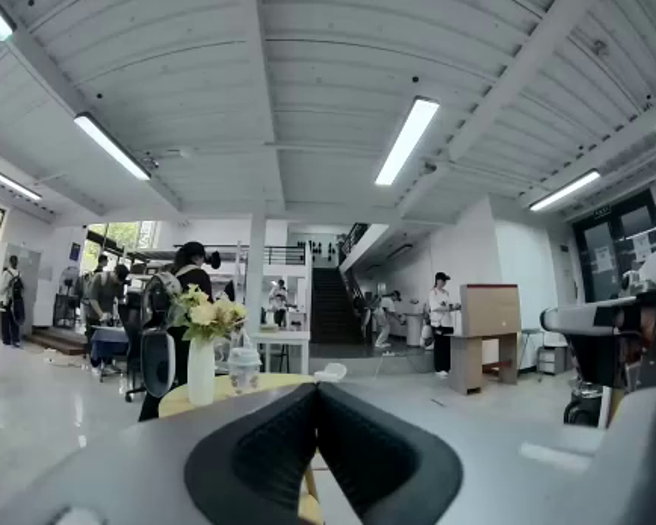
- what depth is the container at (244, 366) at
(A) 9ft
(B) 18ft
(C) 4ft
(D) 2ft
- (D)
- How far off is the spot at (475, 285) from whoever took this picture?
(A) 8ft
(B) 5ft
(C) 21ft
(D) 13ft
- (A)
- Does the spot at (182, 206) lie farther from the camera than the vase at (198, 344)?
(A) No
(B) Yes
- (B)
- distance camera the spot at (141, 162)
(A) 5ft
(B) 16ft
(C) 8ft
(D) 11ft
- (C)
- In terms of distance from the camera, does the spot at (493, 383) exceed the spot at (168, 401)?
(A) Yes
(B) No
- (A)
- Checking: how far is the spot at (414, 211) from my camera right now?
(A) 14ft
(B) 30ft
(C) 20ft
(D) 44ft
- (A)
